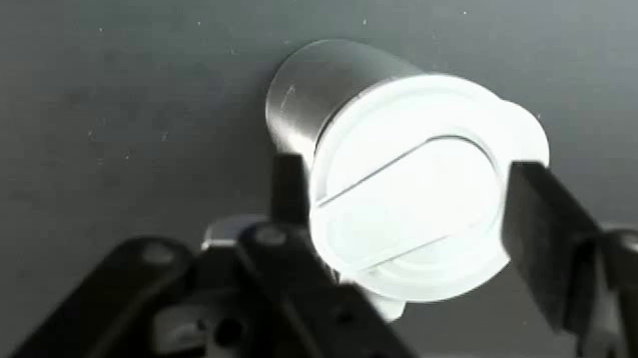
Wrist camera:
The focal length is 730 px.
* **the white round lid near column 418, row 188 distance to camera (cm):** 27.1
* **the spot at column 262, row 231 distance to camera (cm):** 12.8
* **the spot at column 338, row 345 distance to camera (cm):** 9.3
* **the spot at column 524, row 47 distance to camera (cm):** 51.4
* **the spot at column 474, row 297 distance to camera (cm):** 55.6
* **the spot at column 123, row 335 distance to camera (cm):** 10.0
